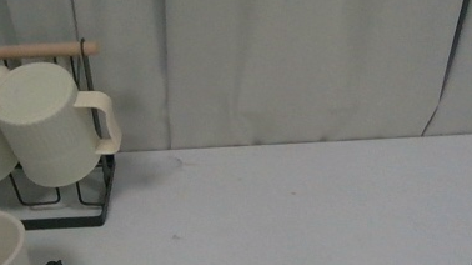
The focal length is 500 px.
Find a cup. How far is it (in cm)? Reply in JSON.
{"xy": [41, 114], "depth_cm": 41.7}
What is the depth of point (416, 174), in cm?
58.4
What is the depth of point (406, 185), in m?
0.565
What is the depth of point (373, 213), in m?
0.525
